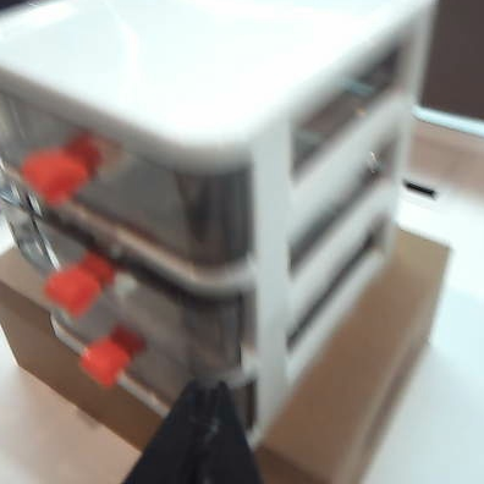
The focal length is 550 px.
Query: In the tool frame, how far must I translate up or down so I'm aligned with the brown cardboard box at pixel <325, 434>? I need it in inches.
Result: 5.8 down
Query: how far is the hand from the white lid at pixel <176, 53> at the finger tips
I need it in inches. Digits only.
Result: 5.5
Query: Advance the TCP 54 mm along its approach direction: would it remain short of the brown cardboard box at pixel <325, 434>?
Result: Yes.
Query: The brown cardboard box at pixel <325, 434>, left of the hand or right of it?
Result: right
